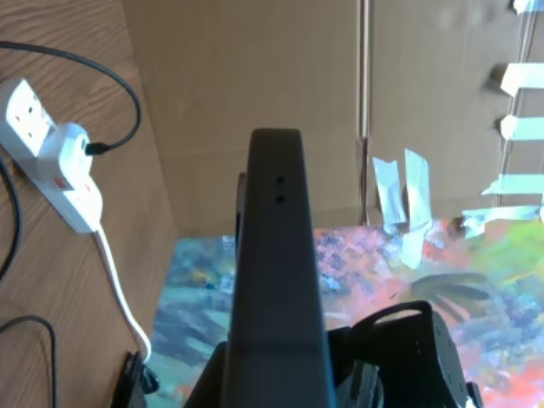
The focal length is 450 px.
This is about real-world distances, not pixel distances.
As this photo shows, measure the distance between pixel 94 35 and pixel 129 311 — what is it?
42.4cm

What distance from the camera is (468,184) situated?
1.02 m

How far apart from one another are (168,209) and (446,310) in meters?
0.79

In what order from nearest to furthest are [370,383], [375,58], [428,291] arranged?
[370,383] < [375,58] < [428,291]

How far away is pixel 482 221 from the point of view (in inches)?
42.28

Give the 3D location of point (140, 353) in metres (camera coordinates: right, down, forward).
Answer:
(-0.212, 0.241, 0.722)

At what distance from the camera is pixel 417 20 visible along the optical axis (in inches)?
32.82

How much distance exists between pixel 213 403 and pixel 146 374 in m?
0.68

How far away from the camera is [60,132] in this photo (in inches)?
18.01

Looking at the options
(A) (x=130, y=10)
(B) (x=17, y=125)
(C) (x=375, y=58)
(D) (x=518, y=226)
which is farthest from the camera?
(D) (x=518, y=226)

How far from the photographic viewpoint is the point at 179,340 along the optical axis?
1.25 metres

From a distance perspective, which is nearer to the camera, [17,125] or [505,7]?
[17,125]

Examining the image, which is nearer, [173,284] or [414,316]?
[414,316]

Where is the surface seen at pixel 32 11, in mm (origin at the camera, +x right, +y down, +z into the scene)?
(-269, -216, 500)

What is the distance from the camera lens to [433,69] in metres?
0.88

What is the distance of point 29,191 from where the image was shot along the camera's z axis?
0.47 metres

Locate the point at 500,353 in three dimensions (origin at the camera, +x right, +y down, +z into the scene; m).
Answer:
(0.673, 0.441, 1.322)

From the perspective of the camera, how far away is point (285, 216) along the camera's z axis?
0.316 feet

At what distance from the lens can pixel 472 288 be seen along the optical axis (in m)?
1.19

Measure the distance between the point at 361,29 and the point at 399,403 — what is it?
0.74 m

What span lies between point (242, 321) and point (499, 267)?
123.4 cm

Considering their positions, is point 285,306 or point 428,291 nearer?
point 285,306

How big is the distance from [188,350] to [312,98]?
77.9 cm
